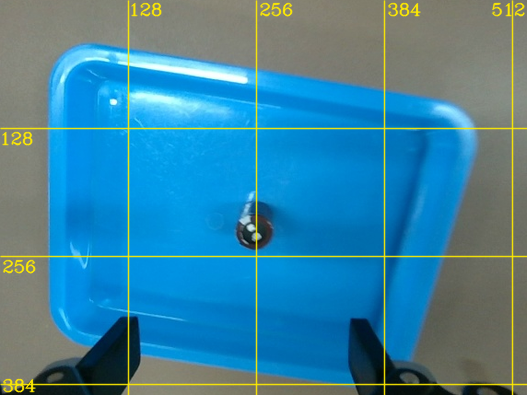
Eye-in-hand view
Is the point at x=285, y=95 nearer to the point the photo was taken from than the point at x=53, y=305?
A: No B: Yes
B: Yes
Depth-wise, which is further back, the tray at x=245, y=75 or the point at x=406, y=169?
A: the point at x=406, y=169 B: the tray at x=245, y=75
A: the point at x=406, y=169
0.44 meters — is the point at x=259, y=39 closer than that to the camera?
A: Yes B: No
A: Yes
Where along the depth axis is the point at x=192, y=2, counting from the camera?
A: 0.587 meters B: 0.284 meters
B: 0.284 meters
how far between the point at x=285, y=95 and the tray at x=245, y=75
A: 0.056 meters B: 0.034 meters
B: 0.034 meters
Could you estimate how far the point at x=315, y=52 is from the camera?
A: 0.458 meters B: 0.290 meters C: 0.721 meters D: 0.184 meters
B: 0.290 meters
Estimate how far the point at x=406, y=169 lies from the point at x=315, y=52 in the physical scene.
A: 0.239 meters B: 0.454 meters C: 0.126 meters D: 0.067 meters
C: 0.126 meters
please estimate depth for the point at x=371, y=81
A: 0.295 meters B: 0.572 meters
A: 0.295 meters
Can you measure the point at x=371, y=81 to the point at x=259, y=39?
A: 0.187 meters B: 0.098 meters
B: 0.098 meters
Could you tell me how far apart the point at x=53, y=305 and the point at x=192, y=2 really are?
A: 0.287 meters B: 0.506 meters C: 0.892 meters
A: 0.287 meters
